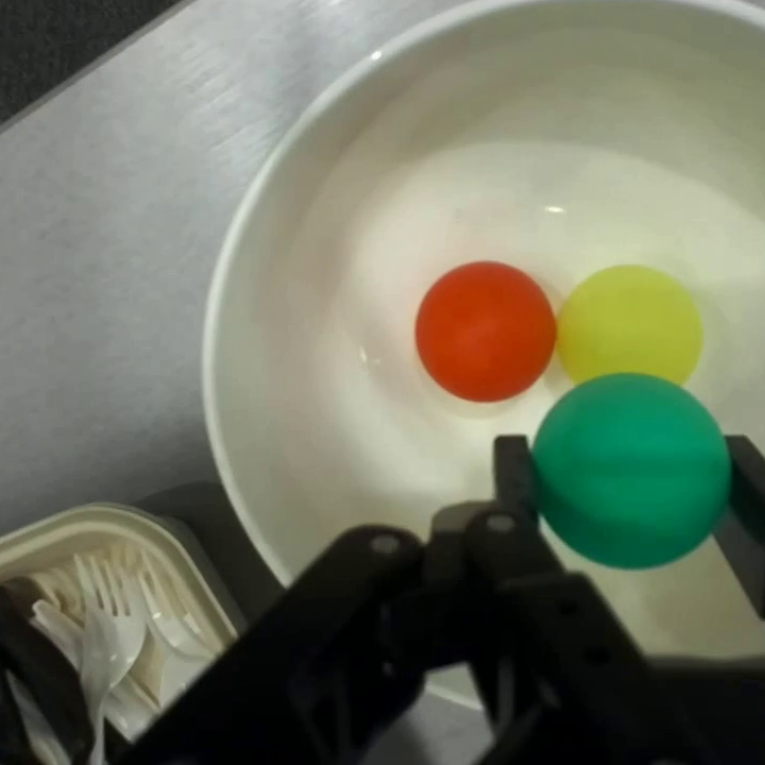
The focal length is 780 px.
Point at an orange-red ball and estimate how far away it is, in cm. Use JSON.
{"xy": [487, 332], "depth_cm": 21.0}
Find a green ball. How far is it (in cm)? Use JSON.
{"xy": [629, 452], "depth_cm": 15.1}
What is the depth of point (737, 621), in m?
0.21
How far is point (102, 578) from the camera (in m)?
0.28
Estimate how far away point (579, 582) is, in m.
0.10
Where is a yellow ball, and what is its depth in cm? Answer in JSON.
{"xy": [633, 319], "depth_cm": 20.9}
